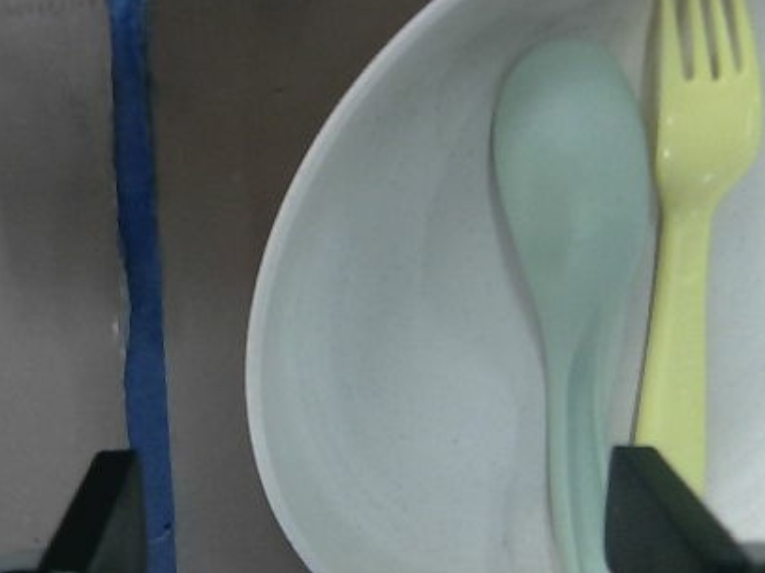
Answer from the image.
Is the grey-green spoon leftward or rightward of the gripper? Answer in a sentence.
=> Aligning the TCP with the grey-green spoon requires a shift to the right.
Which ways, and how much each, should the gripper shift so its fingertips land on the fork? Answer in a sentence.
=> The end effector reaches the fork with its fingertips after moving 7.4 centimeters to the right, 6.8 centimeters up and 5.1 centimeters forward.
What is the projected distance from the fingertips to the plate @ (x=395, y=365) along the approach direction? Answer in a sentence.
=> Moving straight along its axis, the tool tip reaches the level of the plate after 6.1 centimeters.
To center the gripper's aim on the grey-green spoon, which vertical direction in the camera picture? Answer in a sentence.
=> To line up on the grey-green spoon, the camera view shows the gripper should go up.
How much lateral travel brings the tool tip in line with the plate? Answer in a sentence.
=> To line the gripper up with the plate, it needs to move 0.8 centimeters to the right.
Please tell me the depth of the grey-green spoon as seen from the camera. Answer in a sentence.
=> The grey-green spoon has a depth from the camera of 19.6 centimeters.
